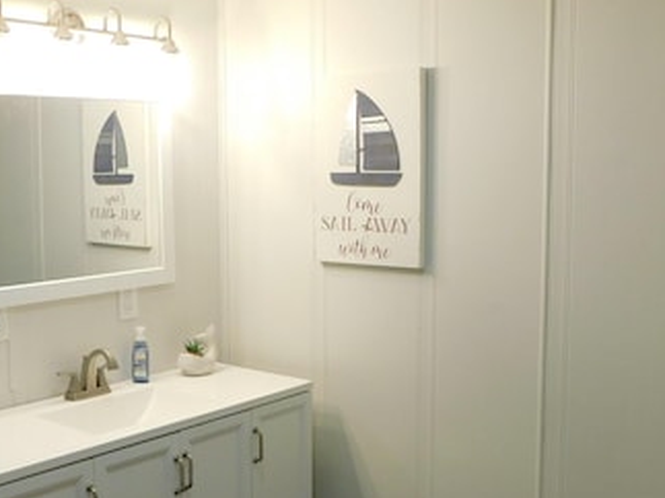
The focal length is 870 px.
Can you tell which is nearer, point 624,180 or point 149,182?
point 624,180

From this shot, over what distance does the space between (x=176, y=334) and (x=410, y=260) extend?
3.21 ft

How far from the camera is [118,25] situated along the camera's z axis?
2.95 metres

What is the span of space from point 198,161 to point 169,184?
202mm

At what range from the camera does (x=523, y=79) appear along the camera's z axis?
9.05ft

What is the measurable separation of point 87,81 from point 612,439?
6.59 feet

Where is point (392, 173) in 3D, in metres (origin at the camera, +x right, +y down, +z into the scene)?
(0.19, -0.25, 3.00)

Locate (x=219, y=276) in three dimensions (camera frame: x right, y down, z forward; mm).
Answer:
(-461, 113, 3518)

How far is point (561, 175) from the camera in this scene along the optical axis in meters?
2.71

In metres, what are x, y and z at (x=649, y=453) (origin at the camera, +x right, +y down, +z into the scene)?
(0.88, 0.58, 2.62)

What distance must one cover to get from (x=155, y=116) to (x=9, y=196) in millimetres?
691

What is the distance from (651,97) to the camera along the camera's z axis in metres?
2.56

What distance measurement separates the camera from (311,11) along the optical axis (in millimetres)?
3188

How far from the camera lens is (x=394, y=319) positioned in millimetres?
3069

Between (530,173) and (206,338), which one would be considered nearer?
(530,173)

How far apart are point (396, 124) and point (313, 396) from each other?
41.9 inches

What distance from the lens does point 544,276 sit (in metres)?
2.75

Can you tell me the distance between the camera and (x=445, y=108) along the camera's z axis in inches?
115

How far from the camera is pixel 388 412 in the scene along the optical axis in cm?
311

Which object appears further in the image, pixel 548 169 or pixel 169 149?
pixel 169 149

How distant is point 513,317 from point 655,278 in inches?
17.0
